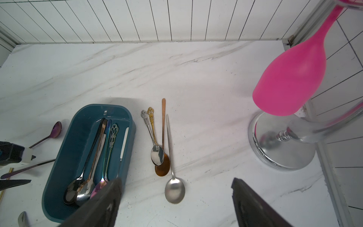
Prompt: In a straight line, how far is the storage box at pixel x=78, y=141 from the fingertips in millimetres?
Response: About 369mm straight-line.

